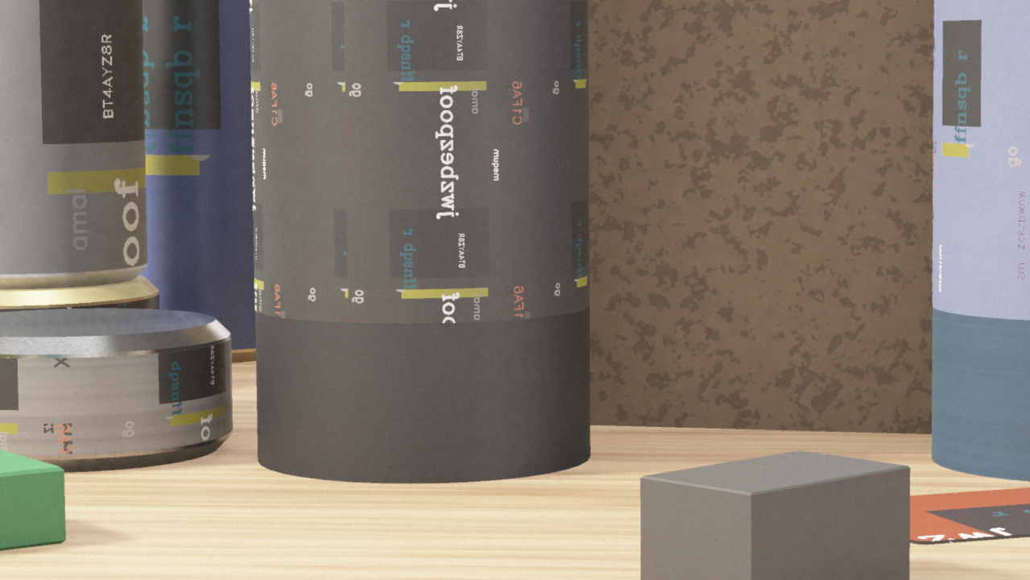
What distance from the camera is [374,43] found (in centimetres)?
64.9

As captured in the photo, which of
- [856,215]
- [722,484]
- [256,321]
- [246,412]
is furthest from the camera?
[246,412]

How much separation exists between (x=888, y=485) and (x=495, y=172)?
0.168m

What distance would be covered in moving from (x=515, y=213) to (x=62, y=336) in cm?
12.2

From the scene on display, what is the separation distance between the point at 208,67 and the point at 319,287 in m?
0.261

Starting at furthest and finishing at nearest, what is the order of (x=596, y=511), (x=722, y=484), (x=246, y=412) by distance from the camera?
(x=246, y=412) > (x=596, y=511) > (x=722, y=484)

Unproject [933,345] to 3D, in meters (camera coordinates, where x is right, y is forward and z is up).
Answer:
(0.108, 0.685, -0.014)

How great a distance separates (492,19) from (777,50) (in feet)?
0.379

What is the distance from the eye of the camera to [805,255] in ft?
2.428

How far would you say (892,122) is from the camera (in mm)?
731

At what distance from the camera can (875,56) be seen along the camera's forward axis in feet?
2.396

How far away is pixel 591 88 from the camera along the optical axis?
2.462 ft

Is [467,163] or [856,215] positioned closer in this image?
[467,163]

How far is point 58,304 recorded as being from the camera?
81.0 cm

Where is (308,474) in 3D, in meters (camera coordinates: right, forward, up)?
(-0.052, 0.668, -0.046)

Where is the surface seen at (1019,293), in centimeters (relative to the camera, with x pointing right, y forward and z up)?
(12.4, 65.1, -0.1)

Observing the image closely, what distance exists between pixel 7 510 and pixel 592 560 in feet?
0.418

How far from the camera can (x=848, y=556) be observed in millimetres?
516

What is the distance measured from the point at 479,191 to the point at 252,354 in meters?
0.282

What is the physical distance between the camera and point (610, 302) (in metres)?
0.755

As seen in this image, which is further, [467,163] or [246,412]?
[246,412]

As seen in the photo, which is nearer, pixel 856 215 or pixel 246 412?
pixel 856 215

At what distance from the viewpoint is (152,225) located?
0.916 metres
